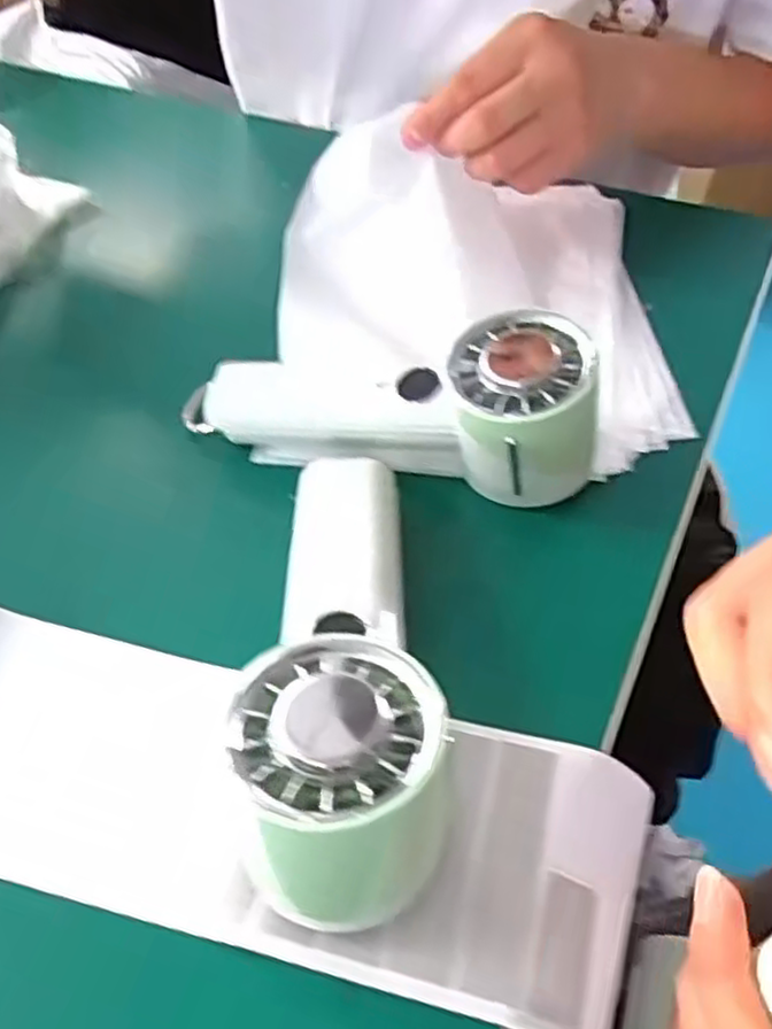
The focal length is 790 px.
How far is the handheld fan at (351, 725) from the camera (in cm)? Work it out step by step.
Edge pixels: (307, 466), (390, 922)
Actual size: about 15.9 cm
Apparent size = sqrt((390 - 307)^2 + (922 - 466)^2) = 463 px
Distance = focal length * actual size / apparent size = 790 * 15.9 / 463 = 27.1 cm
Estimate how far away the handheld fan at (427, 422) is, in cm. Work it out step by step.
Edge pixels: (203, 386), (592, 474)
Actual size: about 18.3 cm
Apparent size = sqrt((592 - 203)^2 + (474 - 386)^2) = 399 px
Distance = focal length * actual size / apparent size = 790 * 18.3 / 399 = 36.2 cm
